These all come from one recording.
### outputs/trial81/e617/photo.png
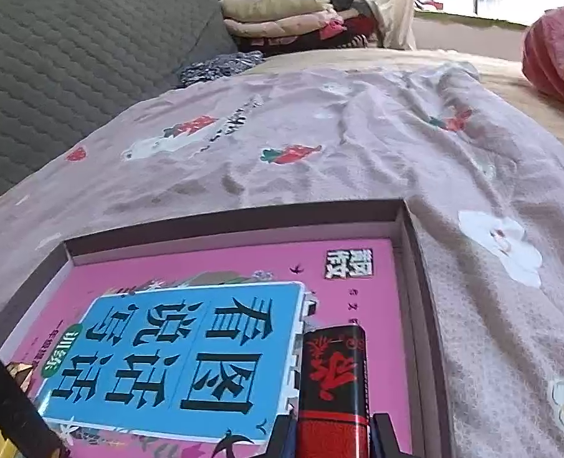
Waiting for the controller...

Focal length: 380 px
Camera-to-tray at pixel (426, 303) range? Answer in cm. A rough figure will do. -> 17 cm
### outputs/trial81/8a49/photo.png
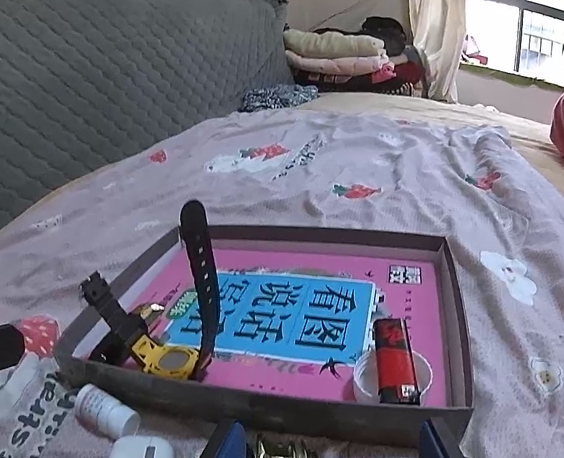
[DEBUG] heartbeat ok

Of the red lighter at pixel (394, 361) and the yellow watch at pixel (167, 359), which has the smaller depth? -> The red lighter
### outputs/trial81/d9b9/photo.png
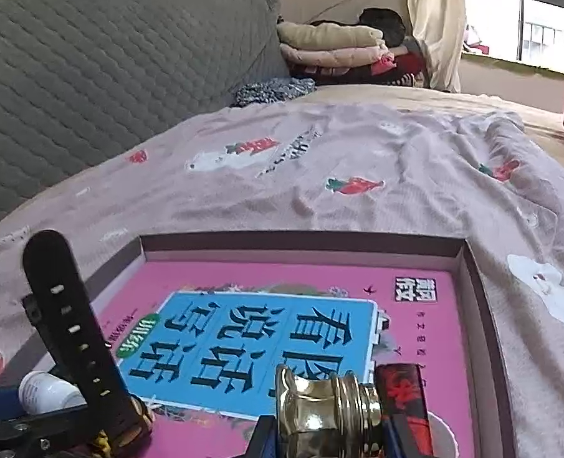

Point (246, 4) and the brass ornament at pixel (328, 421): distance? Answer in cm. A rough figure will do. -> 180 cm
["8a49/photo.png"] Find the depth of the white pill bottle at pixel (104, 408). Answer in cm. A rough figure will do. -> 22 cm
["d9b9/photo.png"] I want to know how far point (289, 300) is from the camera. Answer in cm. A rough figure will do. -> 28 cm
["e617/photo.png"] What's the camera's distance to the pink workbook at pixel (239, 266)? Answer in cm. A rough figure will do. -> 27 cm
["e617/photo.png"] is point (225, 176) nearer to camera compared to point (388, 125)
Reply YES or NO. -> YES
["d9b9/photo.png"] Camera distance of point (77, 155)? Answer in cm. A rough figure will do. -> 81 cm
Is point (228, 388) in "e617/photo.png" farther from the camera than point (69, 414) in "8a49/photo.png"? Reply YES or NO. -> NO
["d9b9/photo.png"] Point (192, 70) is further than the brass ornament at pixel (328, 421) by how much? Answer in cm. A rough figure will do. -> 110 cm
